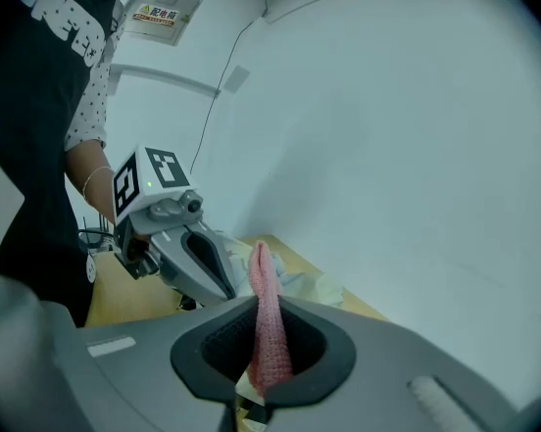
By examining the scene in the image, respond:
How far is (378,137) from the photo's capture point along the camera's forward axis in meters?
0.344

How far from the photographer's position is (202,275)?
133mm

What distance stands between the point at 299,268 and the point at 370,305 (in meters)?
0.254

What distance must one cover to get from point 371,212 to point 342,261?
0.174m

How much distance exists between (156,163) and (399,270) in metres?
0.537

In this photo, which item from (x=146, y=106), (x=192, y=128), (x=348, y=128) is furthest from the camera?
(x=192, y=128)

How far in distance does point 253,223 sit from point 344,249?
44.2cm

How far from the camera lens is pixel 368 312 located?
34.1cm

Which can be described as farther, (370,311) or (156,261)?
(370,311)

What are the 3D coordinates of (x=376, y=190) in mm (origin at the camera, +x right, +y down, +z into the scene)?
(293, -72, 360)

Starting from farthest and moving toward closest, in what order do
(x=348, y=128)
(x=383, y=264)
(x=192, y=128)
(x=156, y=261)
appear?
(x=192, y=128) > (x=348, y=128) > (x=383, y=264) > (x=156, y=261)

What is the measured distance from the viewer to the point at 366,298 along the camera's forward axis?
368mm

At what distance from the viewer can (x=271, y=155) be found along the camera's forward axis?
63.2 cm

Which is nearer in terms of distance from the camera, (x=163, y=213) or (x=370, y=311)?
(x=163, y=213)

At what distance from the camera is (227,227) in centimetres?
89.6

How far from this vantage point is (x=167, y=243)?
0.127 meters

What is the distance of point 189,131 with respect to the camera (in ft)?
2.781

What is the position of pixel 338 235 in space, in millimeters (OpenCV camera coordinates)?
(214, 60, 441)

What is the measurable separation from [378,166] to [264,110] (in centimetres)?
59.3

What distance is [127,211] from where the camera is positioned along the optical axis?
0.107m

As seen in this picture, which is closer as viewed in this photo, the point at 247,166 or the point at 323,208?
the point at 323,208

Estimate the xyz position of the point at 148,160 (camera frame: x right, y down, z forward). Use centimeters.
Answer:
(-12.4, -5.9, 12.1)

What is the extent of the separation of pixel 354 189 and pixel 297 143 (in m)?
0.280
